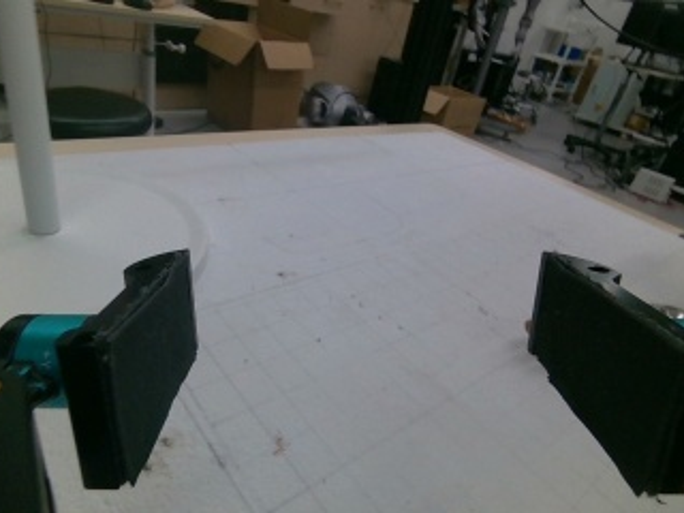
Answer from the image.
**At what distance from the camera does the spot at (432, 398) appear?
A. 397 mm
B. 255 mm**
B.

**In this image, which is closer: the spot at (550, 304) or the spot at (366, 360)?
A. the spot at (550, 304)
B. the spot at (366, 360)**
A.

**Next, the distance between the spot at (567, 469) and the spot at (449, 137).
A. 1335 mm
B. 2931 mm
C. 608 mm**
C.

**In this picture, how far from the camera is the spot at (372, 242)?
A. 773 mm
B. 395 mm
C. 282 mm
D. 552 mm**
B.

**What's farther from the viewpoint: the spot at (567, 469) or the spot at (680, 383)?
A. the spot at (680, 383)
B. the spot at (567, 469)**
B.

